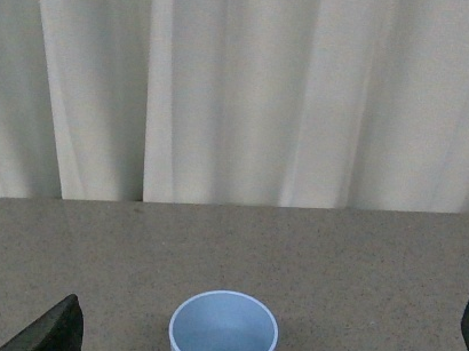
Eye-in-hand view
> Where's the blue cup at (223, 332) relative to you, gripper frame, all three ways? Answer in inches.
Left by 0.4 in, down by 7.9 in, forward by 7.8 in.
